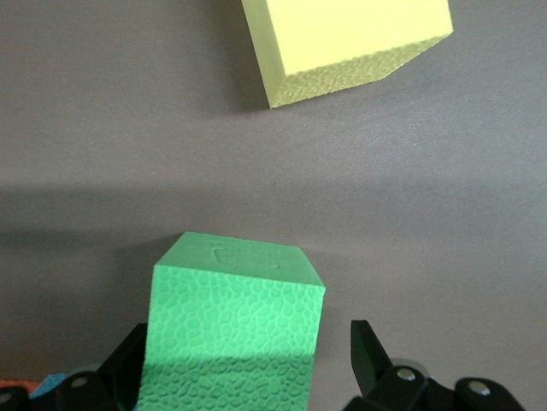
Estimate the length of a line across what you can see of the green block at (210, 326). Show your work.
True span: about 5.7 cm
Edge pixels: (149, 319), (316, 339)
Apparent span = sqrt((316 - 149)^2 + (339 - 319)^2) = 168 px
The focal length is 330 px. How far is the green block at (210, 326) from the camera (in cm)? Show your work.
Depth = focal length * true span / apparent span = 330 * 5.7 / 168 = 11.2 cm
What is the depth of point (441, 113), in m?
0.176
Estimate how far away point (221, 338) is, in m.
0.112
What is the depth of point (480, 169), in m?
0.182
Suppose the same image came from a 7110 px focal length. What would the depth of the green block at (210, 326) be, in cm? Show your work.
Depth = focal length * true span / apparent span = 7110 * 5.7 / 168 = 241.2 cm
